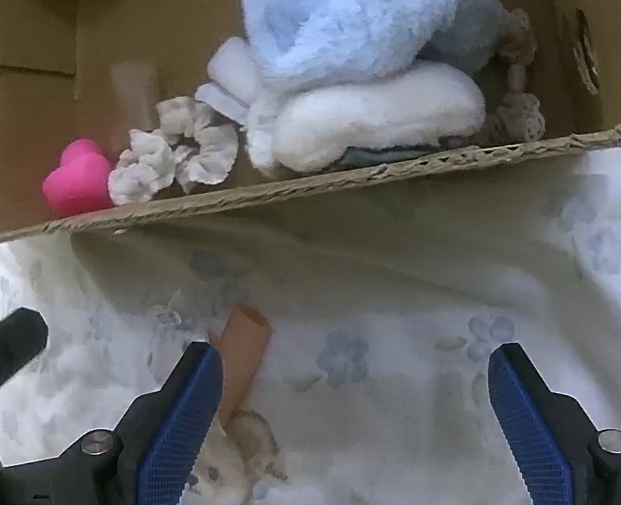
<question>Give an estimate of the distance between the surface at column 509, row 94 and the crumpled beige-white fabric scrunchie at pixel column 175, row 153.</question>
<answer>14.5 cm</answer>
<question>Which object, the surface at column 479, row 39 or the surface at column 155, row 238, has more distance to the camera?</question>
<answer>the surface at column 155, row 238</answer>
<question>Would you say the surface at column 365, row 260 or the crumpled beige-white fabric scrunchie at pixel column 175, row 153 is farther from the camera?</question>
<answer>the crumpled beige-white fabric scrunchie at pixel column 175, row 153</answer>
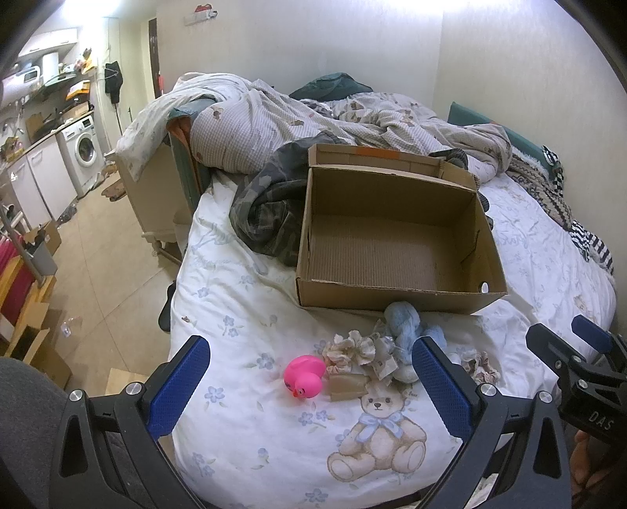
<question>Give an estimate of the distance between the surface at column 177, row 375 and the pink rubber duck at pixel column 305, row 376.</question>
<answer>17.1 cm</answer>
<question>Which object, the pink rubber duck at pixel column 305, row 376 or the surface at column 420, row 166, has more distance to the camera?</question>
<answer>the surface at column 420, row 166</answer>
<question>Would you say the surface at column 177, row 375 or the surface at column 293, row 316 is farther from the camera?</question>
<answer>the surface at column 293, row 316</answer>
